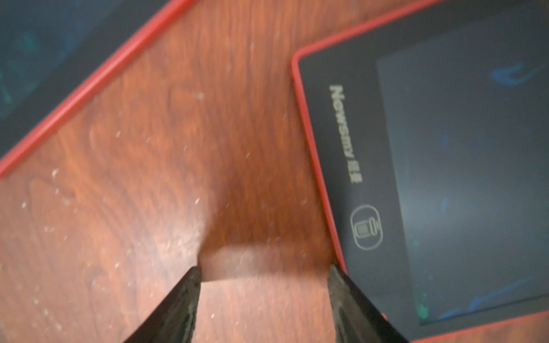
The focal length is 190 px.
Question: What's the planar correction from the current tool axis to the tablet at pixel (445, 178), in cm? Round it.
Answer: 8 to the right / 5 up

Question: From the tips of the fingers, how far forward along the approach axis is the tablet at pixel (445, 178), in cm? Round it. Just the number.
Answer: 1

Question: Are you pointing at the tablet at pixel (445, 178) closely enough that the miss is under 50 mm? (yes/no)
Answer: No

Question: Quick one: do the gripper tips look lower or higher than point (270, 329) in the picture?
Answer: Higher

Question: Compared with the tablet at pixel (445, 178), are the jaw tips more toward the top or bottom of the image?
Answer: Bottom

